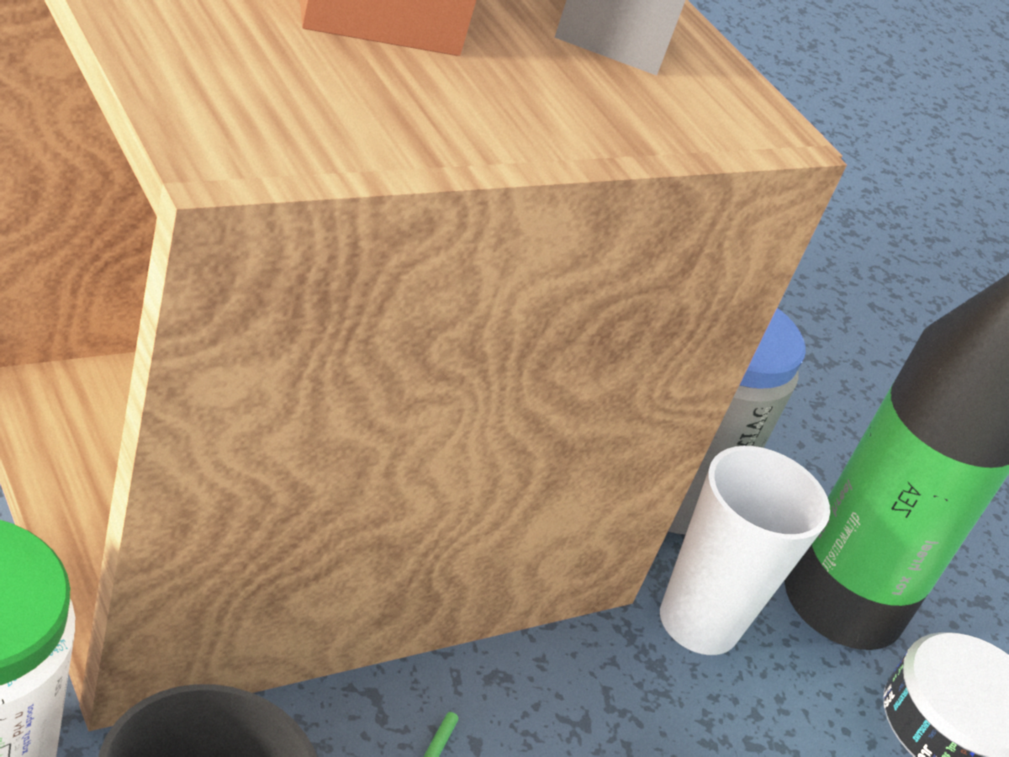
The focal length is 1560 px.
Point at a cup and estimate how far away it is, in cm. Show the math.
Pixel: (738, 551)
Opposite edges: (665, 629), (792, 461)
Apparent size = sqrt((792 - 665)**2 + (629 - 461)**2) = 211 px
True size ~ 11.8 cm
Depth = focal length * true size / apparent size = 1560 * 11.8 / 211 = 87.2 cm
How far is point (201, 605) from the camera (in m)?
0.695
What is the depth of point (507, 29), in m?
0.702
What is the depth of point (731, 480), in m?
0.847
